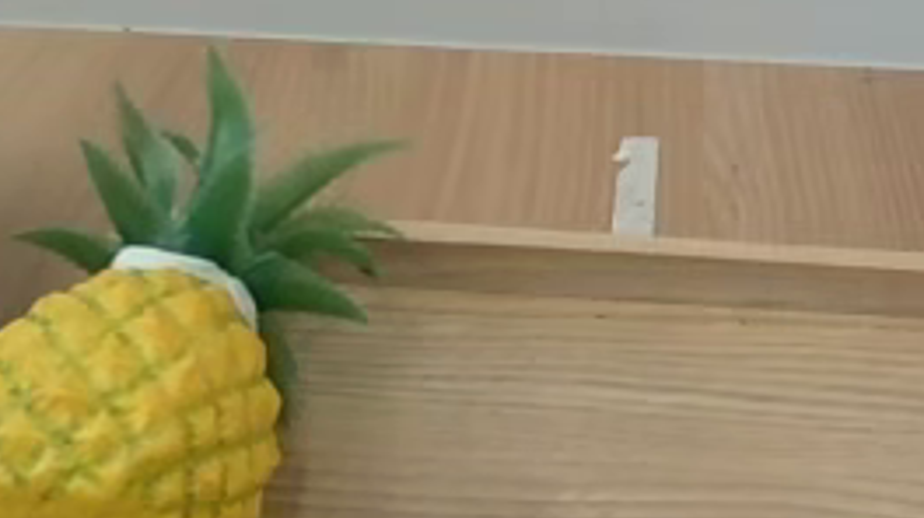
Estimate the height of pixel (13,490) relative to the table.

5.4 cm

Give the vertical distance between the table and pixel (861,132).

0.0 cm

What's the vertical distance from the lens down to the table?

21.8 cm

